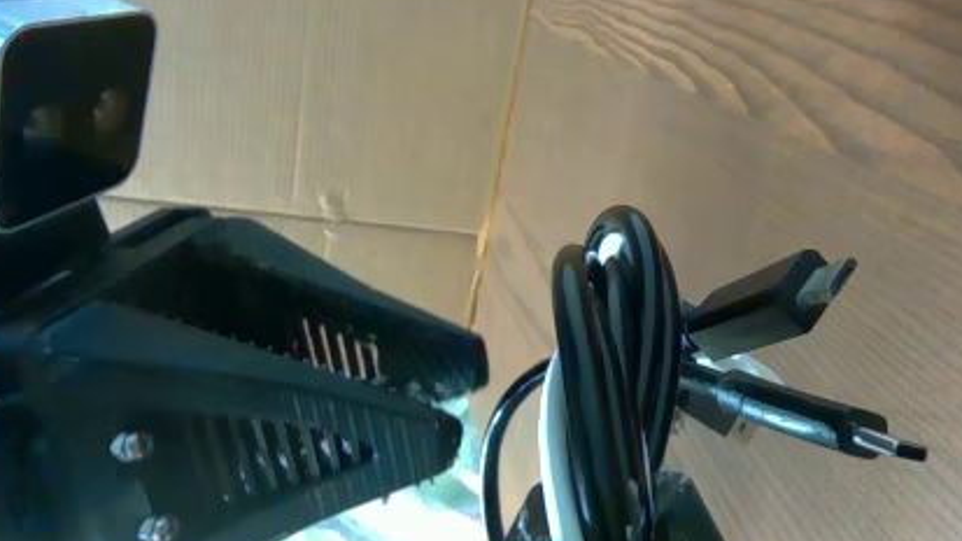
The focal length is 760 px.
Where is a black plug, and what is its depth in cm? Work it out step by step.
Location: (765, 311)
Opposite edges: (760, 272), (788, 336)
Size in pixels = √((788 − 760)² + (336 − 272)²) = 70 px
Actual size ≈ 1.3 cm
Depth = focal length × actual size ÷ size in pixels = 760 × 1.3 ÷ 70 = 14.1 cm
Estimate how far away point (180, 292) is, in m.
0.184
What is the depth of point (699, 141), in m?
0.406
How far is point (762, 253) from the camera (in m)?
0.339
